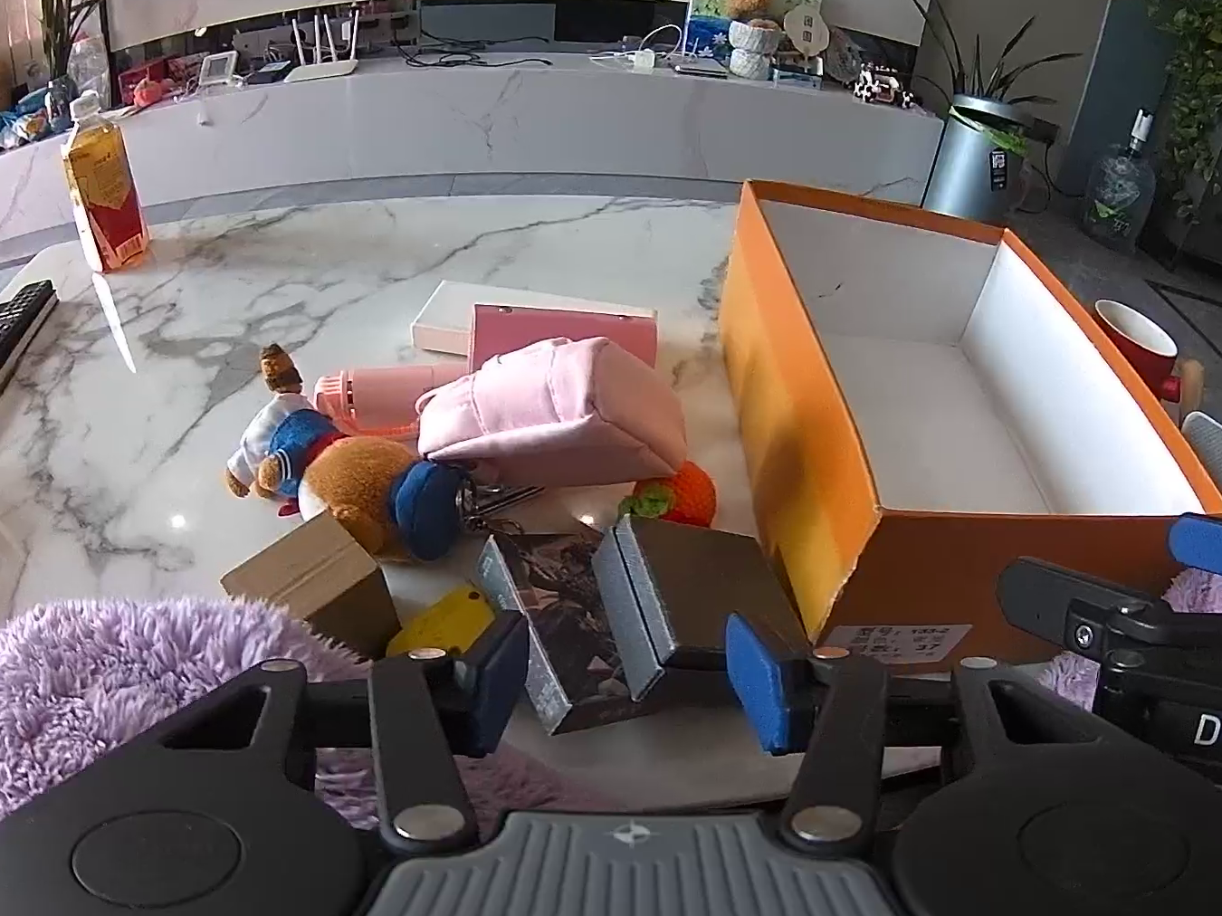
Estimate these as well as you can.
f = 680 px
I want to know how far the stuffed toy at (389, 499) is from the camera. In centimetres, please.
Around 27.9 cm.

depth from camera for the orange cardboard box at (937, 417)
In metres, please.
I'd say 0.448 m.

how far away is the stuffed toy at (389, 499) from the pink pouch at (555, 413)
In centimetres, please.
Best guess: 8.6 cm.

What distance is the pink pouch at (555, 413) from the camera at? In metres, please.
Looks like 0.255 m.

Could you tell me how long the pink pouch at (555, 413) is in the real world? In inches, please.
Probably 4.6 in.

